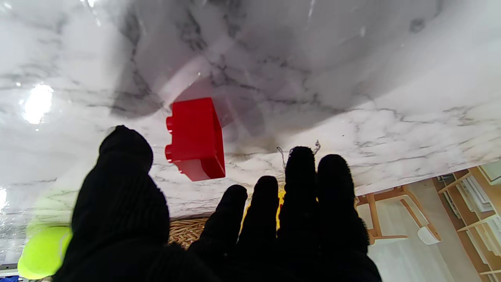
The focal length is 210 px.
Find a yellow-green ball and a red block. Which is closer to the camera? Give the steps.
Yellow-green ball: at (44, 251), depth ~ 27.7 cm
Red block: at (195, 153), depth ~ 9.3 cm
Comparison: 9.3 < 27.7
Closer: red block
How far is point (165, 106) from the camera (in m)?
0.11
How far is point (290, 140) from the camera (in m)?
0.16
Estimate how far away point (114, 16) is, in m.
0.07
